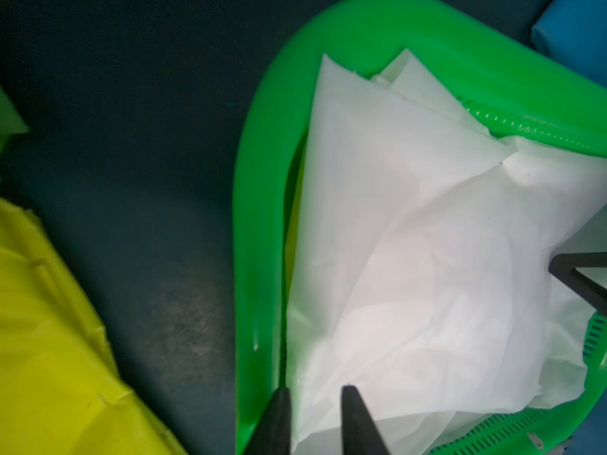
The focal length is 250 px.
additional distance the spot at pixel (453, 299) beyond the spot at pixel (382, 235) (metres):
0.027
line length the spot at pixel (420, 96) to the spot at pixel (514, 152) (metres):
0.083
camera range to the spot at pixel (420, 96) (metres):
0.102
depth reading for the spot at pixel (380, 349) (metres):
0.138
